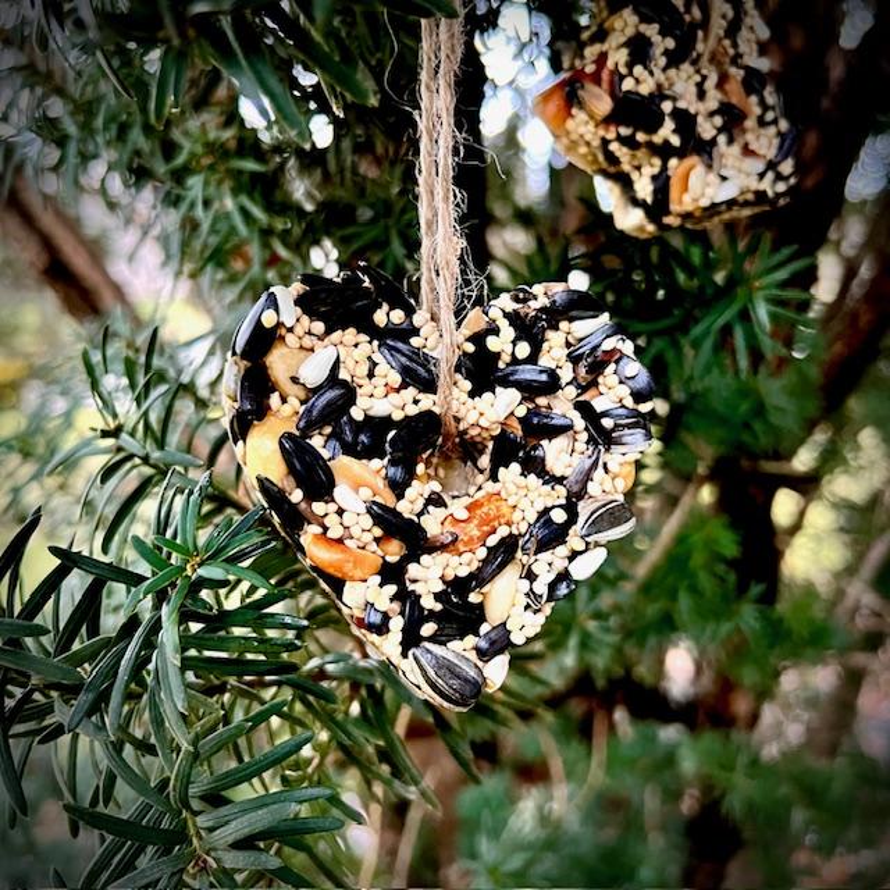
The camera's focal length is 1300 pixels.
- the braided jute twine camera range: 20.5 centimetres
- camera range to the green leaf at (260, 804): 20.5 centimetres
- camera depth of the black sunflower seed at (256, 330): 20.3 centimetres
- distance from camera to the white seed at (501, 594): 21.2 centimetres
- the heart-shaped birdseed ornament at (422, 495) z distance from camera: 21.1 centimetres
